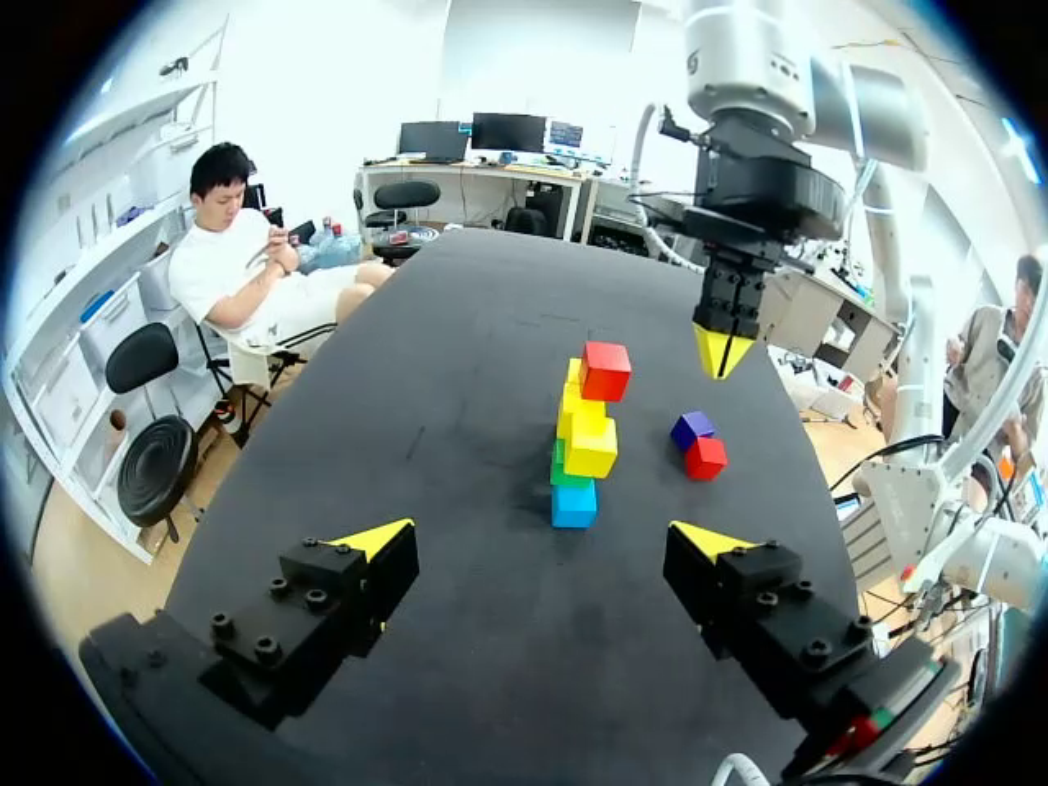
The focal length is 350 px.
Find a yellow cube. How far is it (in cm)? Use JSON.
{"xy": [591, 446], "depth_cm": 21.7}
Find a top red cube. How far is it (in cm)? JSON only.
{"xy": [606, 372], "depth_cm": 22.9}
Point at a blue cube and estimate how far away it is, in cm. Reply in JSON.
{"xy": [573, 503], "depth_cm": 25.1}
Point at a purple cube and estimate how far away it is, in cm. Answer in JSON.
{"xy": [693, 424], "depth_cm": 32.9}
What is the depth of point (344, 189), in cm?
200.9
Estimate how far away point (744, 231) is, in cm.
17.5
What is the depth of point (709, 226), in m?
0.18
